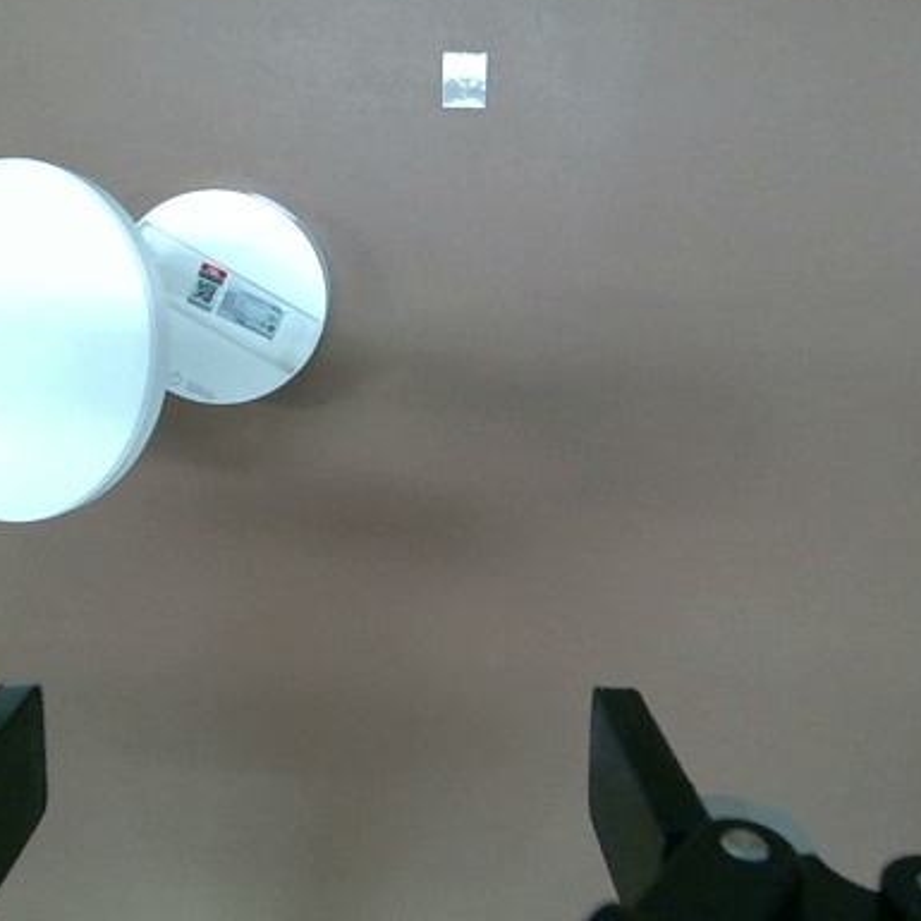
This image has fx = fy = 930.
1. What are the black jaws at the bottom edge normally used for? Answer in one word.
Gripping
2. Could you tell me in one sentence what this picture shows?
A white object with a large round disc and a smaller round part bearing printed labels sits on a plain brown surface, with a small shiny silver rectangle nearby and dark gripper jaws at the bottom edge.
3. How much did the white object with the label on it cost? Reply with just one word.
Unknown
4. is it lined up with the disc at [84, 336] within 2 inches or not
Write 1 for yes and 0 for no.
0
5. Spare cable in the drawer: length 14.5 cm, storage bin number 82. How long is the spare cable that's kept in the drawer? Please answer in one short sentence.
The spare cable is 14.5 cm long.
